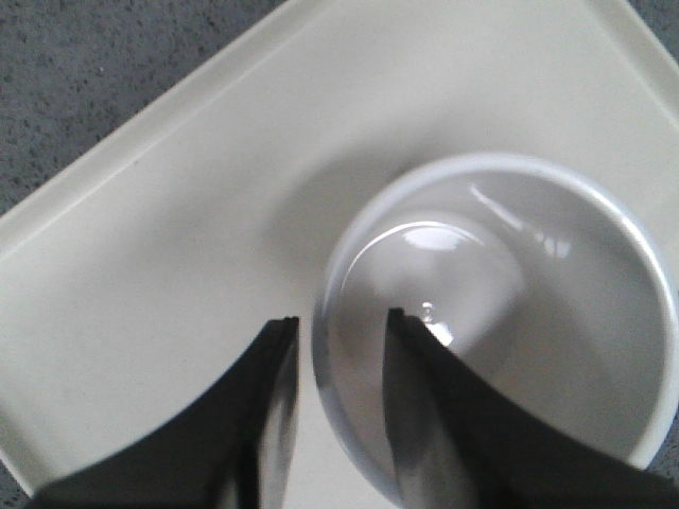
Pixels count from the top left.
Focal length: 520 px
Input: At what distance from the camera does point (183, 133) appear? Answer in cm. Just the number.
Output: 21.7
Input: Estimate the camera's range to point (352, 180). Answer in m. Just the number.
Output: 0.220
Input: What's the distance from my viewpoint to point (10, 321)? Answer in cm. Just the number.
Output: 20.9
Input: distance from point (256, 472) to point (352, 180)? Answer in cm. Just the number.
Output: 15.6
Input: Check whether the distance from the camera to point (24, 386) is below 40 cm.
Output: Yes.
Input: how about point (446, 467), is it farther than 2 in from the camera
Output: Yes.
